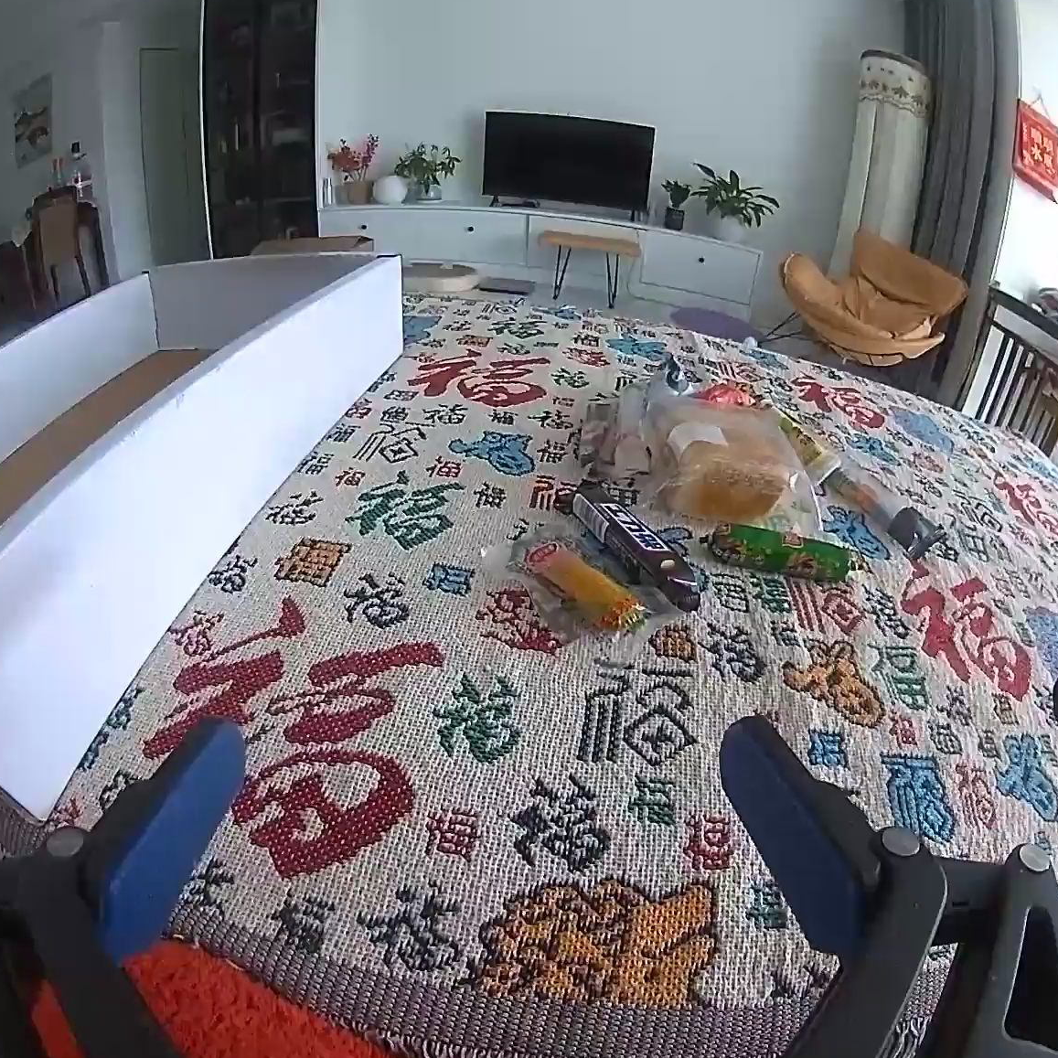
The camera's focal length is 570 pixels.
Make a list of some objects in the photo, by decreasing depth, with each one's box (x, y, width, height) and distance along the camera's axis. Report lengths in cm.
- green potted plant: [394, 143, 67, 58], 245.6 cm
- white tv cabinet: [319, 202, 443, 118], 241.1 cm
- black television: [483, 111, 172, 100], 232.2 cm
- wooden stool: [540, 230, 101, 79], 229.7 cm
- green potted plant: [695, 163, 85, 79], 219.1 cm
- orange lounge chair: [780, 230, 187, 136], 161.5 cm
- packaged bread: [646, 396, 158, 127], 29.9 cm
- green snack package: [701, 524, 162, 58], 29.0 cm
- black snack package: [572, 480, 128, 133], 27.4 cm

